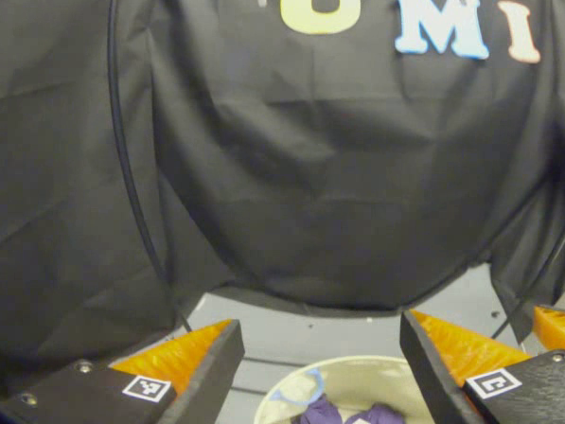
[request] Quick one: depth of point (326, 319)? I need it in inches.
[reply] 44.8 inches
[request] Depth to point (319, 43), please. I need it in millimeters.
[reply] 805 millimeters
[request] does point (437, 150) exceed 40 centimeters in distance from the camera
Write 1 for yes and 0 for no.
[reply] 1
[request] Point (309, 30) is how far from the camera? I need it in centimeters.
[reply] 82.1 centimeters
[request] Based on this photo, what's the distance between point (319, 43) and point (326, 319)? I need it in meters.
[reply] 1.142 meters
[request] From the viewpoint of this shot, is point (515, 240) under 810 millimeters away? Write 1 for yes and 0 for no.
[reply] 0
